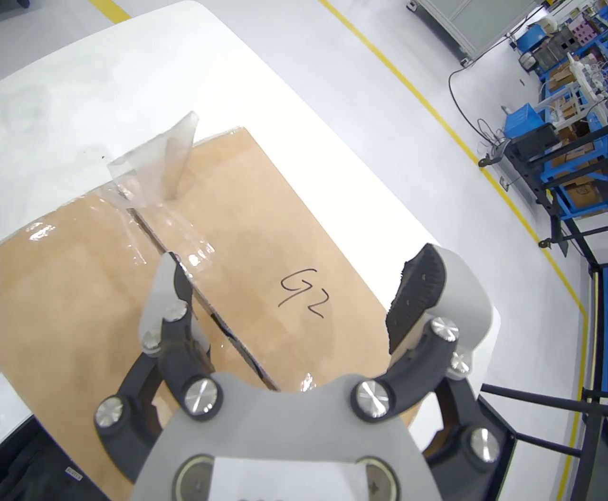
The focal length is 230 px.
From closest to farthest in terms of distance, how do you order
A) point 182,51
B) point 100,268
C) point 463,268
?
point 463,268 → point 100,268 → point 182,51

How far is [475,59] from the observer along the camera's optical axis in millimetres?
2214

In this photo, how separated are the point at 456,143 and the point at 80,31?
2.510 meters

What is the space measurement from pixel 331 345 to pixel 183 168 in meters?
0.194

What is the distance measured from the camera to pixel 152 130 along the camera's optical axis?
343 millimetres

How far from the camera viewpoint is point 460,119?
1.945 metres

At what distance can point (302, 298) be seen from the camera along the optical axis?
197 millimetres

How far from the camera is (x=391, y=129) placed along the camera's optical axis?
1.535 meters

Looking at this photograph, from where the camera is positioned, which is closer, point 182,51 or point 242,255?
point 242,255

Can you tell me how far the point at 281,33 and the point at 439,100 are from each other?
4.813ft

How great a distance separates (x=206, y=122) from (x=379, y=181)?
35.2cm

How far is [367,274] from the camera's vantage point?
1.369 feet

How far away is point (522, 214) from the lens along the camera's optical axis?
75.85 inches

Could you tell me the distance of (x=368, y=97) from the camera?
5.045 ft

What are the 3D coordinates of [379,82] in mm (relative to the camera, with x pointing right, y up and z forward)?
(659, 1210, 1631)

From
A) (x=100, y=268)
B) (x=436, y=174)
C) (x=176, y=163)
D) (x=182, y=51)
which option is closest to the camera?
(x=100, y=268)

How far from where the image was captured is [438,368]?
62mm

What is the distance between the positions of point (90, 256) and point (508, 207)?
268.6 centimetres

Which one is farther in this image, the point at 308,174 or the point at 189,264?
the point at 308,174

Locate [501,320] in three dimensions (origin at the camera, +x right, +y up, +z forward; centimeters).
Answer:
(148.1, -53.6, 148.3)

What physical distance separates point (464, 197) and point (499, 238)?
468 millimetres

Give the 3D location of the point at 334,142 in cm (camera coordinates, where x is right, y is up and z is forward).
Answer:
(8.8, 20.9, 46.2)

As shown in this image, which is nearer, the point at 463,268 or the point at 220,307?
the point at 463,268
